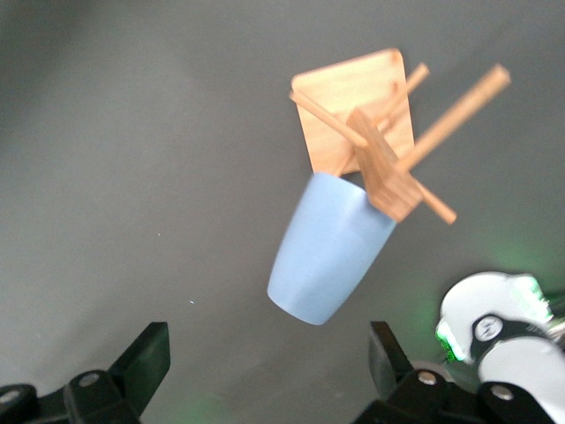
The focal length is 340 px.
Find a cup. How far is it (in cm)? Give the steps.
Location: (336, 234)
Edge pixels: (287, 312), (360, 189)
Size in the image = √((360 − 287)² + (312 − 189)²) = 143 px
True size ≈ 10.5 cm
Distance from the camera = focal length × true size ÷ size in the image = 340 × 10.5 ÷ 143 = 25.0 cm
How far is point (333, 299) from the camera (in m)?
0.253
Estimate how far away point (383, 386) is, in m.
0.126
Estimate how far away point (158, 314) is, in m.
0.731
